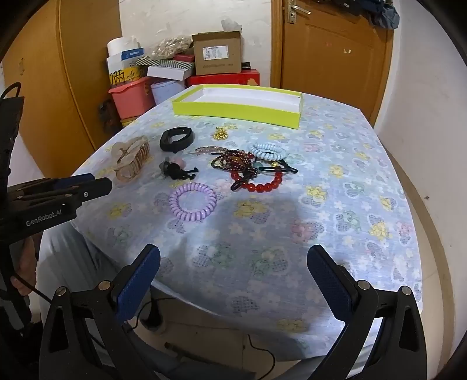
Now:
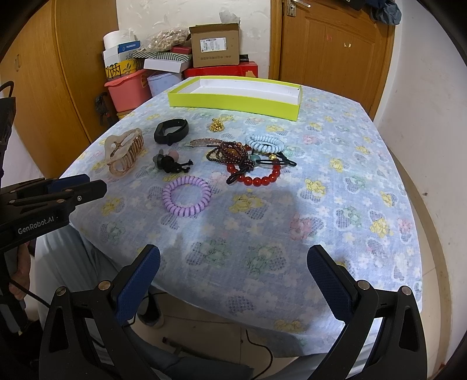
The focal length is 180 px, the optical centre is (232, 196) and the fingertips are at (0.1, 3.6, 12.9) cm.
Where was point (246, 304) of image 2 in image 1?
[250, 304]
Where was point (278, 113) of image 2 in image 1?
[280, 122]
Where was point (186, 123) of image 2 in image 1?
[190, 131]
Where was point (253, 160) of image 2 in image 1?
[256, 167]
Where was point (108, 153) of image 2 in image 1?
[115, 160]
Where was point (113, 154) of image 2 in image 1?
[119, 161]
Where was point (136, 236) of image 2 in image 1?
[143, 240]
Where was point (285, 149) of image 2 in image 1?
[287, 157]
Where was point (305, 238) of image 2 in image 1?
[306, 241]
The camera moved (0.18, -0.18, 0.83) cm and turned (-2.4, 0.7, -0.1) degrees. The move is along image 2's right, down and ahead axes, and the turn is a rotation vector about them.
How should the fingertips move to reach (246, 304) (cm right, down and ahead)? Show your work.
Match in image 1: (250, 304)
Lens distortion: significant, but it mostly cancels in the depth
Corrected for the turn = (250, 304) rotated by (2.4, -0.7, 0.1) degrees = (247, 294)
Disparity in y = 294 - 304 = -10 px
Pixels from centre = 294 - 196 = 98 px
Depth = (focal length * move down - pixels from centre * move ahead) / disparity = (180 * (-0.18) - 98 * 0.83) / (-10) = (-32.4 - 81.34) / (-10) = -113.74 / (-10) = 11.4 cm
Right of the camera ≈ 1.0 cm
Down from the camera ≈ 7.9 cm
Offset = (right, down, depth) - fingertips = (1.0, 7.9, 11.4) - (0.1, 3.6, 12.9) = (0.9, 4.3, -1.5) cm
Between the fingers? no
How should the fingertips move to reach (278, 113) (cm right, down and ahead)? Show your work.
Match in image 1: (280, 122)
Lens distortion: too large to triangulate
Depth ≈ 29.4 cm
Right of the camera ≈ 8.3 cm
Down from the camera ≈ -14.8 cm
Offset = (right, down, depth) - fingertips = (8.3, -14.8, 29.4) - (0.1, 3.6, 12.9) = (8.2, -18.4, 16.5) cm
Between the fingers? no
